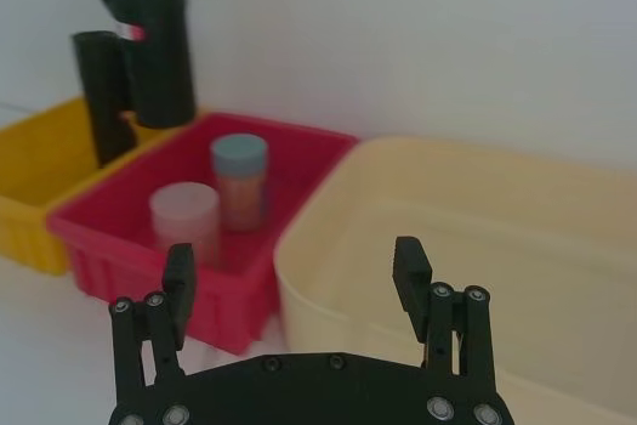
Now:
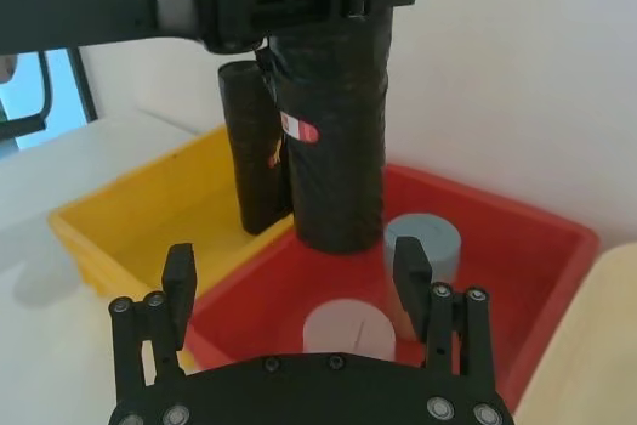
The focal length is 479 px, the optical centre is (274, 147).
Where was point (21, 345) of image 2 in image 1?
out of view
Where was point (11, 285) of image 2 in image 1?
out of view
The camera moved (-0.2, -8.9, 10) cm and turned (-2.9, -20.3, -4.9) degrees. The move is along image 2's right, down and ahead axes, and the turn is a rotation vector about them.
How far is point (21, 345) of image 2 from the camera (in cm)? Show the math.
In image 1: out of view, so can't triangulate
Depth ≈ 37.9 cm
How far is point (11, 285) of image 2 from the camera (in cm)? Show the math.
In image 1: out of view, so can't triangulate
Depth ≈ 43.2 cm
